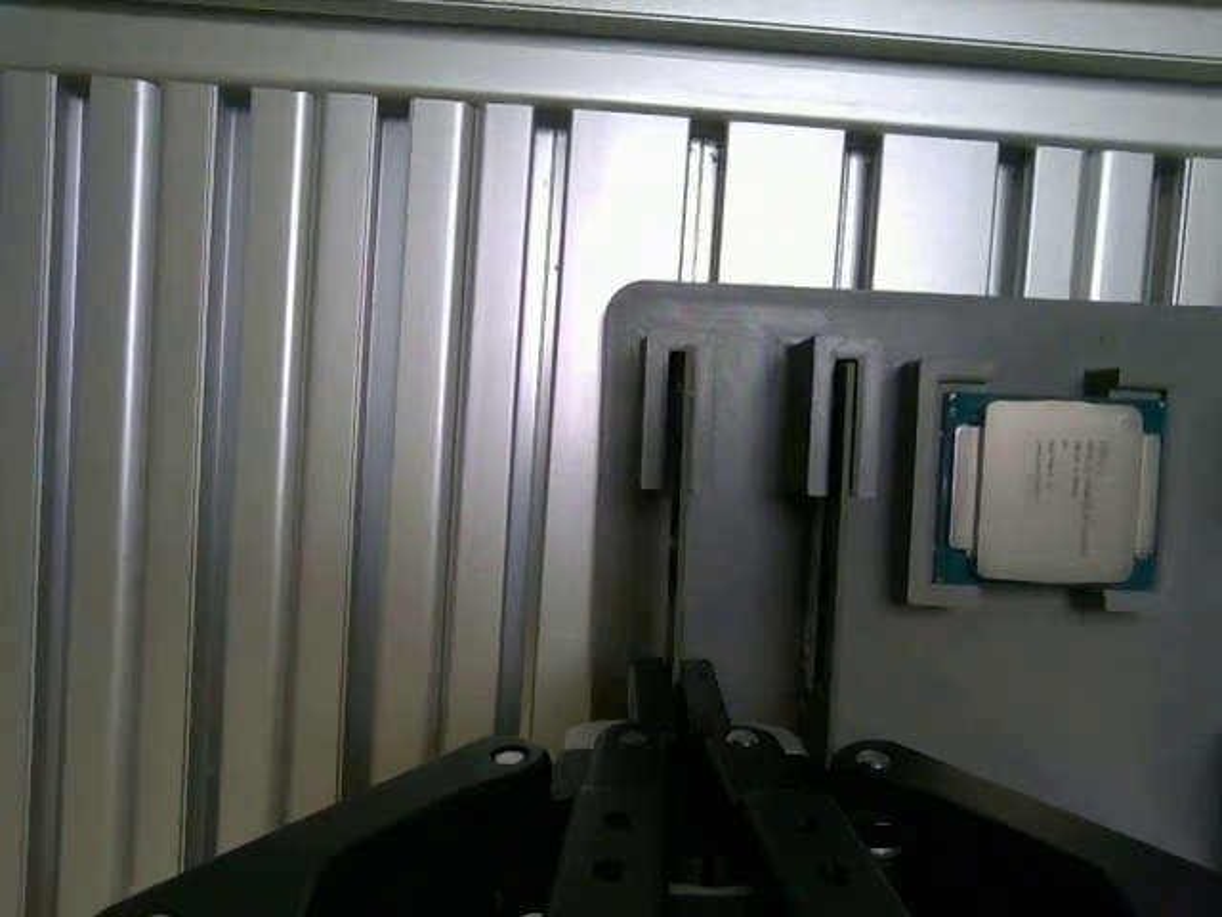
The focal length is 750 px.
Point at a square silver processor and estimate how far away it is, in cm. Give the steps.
Position in the image: (1058, 514)
Endpoints: (954, 486), (1156, 498)
Size in the image = sqrt((1156 - 954)^2 + (498 - 486)^2) = 202 px
True size: about 4.9 cm
Depth = focal length * true size / size in the image = 750 * 4.9 / 202 = 18.2 cm
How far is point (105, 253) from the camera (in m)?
0.185
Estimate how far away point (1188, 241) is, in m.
0.192
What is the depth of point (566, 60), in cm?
18.7
